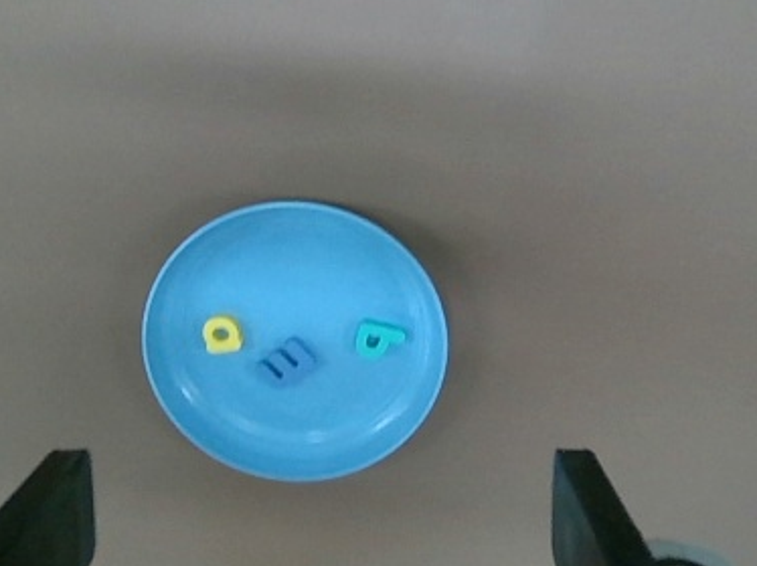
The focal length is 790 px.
| camera range to the blue plate at (294, 324) (mm) | 528 |
| the blue plate at (294, 324) left/right of gripper | left |
